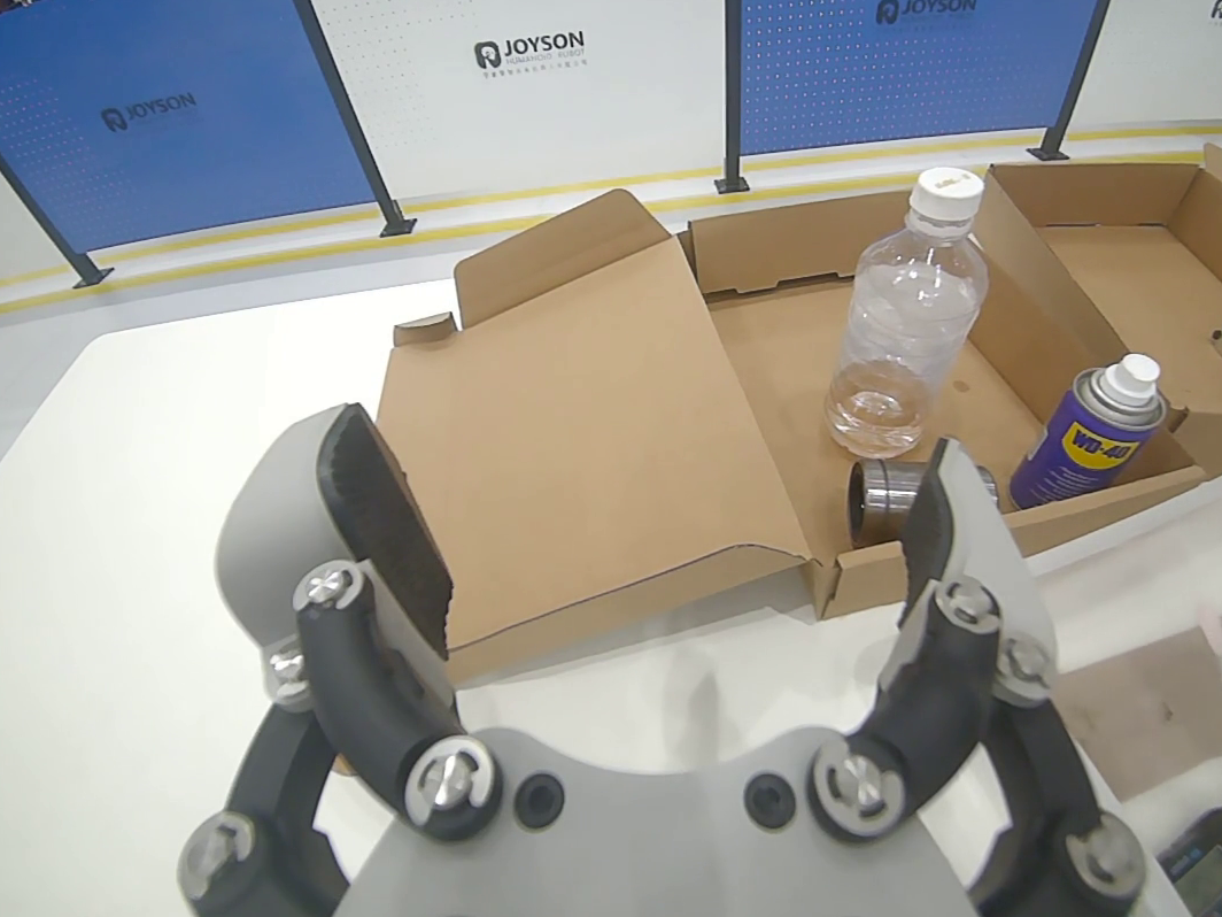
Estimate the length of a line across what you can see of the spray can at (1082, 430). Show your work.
Actual size: about 4.2 cm
Endpoints: (1057, 408), (1122, 466)
Apparent size = sqrt((1122 - 1057)^2 + (466 - 408)^2) = 87 px
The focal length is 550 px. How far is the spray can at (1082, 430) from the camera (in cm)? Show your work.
Distance = focal length * actual size / apparent size = 550 * 4.2 / 87 = 26.6 cm
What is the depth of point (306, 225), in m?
2.33
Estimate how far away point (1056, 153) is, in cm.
226.1
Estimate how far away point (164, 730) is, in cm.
28.7
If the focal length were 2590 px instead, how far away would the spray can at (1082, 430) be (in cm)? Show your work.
Distance = focal length * actual size / apparent size = 2590 * 4.2 / 87 = 125.0 cm
